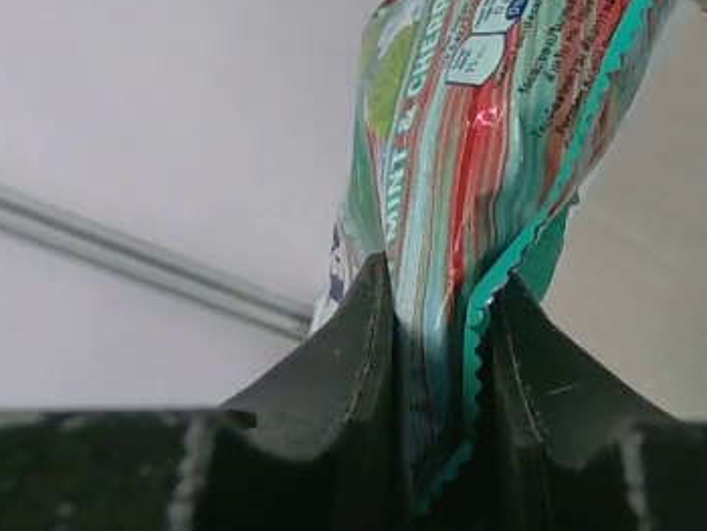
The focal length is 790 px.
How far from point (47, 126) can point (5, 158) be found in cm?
7.4

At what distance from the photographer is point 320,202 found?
0.660 meters

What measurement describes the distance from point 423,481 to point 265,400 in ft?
0.096

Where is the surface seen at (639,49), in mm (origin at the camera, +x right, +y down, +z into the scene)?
(39, -30, 103)

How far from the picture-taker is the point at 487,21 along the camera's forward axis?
11.5cm

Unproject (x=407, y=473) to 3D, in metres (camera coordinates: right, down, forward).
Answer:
(0.007, 0.027, 0.106)

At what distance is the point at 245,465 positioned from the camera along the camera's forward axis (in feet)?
0.136

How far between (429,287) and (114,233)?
0.685 metres

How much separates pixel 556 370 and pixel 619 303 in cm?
18.7

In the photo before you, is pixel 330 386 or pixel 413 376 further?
pixel 413 376

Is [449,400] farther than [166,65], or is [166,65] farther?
[166,65]

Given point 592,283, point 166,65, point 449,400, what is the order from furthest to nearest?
point 166,65 > point 592,283 > point 449,400

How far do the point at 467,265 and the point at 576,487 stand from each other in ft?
0.209

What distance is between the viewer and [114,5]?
51.7cm

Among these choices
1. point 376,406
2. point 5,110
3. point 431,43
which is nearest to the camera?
point 376,406

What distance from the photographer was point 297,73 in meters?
0.537

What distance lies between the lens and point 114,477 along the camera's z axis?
35 mm

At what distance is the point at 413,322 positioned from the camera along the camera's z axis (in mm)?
111

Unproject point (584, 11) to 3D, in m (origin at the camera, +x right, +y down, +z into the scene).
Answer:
(0.032, -0.035, 0.103)

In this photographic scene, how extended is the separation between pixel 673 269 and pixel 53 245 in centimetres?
62.3

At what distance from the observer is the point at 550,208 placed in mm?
106

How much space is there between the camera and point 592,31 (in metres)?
0.102
